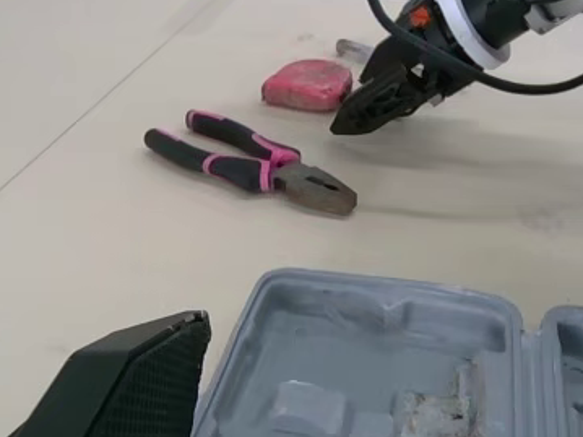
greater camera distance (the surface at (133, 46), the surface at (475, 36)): The surface at (133, 46)
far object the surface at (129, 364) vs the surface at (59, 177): The surface at (59, 177)
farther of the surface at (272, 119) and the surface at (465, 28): The surface at (272, 119)
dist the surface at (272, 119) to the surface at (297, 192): 0.11 m
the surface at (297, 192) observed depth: 0.38 m
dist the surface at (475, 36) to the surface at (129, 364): 0.34 m
